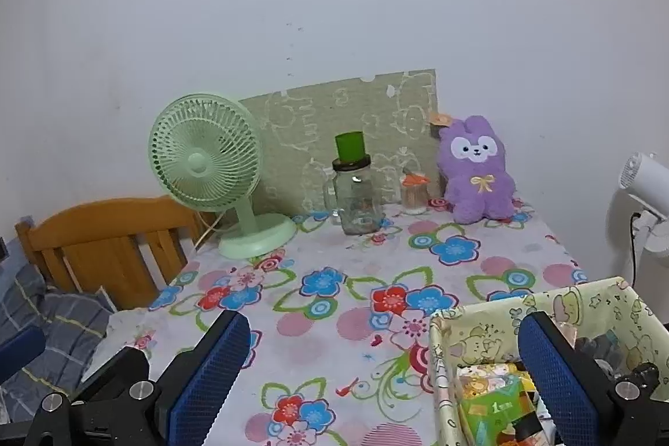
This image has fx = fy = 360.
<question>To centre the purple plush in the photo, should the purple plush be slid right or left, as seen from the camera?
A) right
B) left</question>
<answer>B</answer>
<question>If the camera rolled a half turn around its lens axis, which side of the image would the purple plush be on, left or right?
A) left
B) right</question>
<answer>A</answer>
